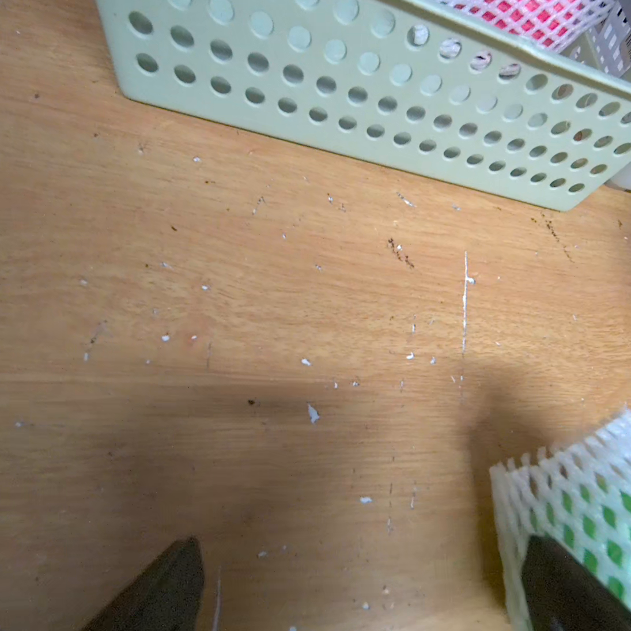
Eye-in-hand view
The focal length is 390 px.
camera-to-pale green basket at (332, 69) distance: 6 inches.
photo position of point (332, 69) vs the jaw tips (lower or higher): Higher.
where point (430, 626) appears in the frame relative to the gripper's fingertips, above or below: Below.
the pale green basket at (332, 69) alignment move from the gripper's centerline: Left 0 inches, then up 4 inches.
